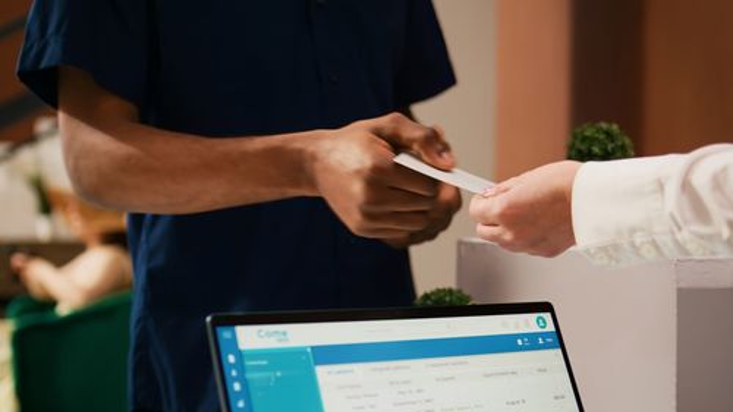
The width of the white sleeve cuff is 0.1 m.
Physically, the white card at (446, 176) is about 0.1 m in length.
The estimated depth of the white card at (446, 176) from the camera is 1.5 m.
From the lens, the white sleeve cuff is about 1.4 m away.
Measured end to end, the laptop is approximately 0.3 m.
